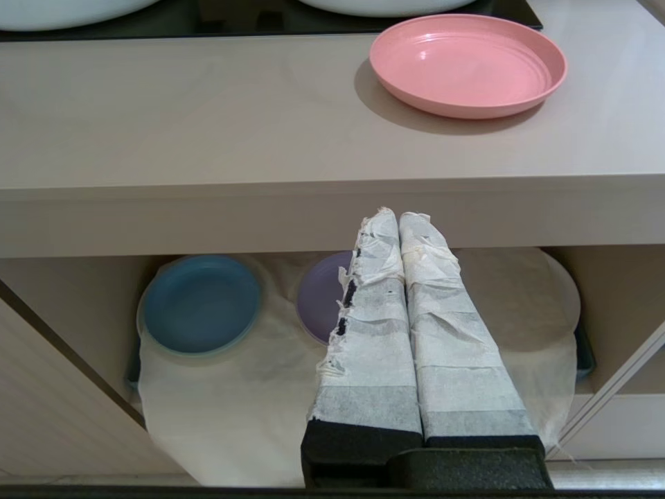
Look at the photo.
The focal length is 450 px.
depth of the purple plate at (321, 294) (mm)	777
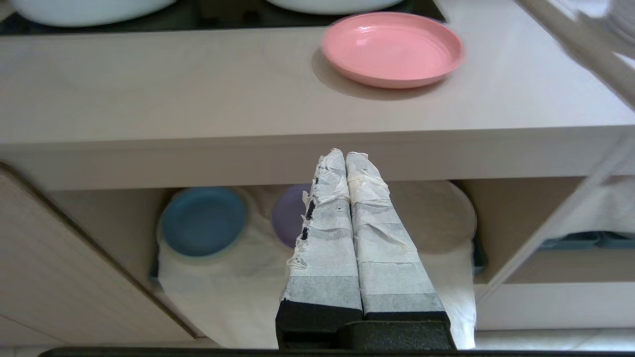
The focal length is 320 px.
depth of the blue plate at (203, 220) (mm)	762
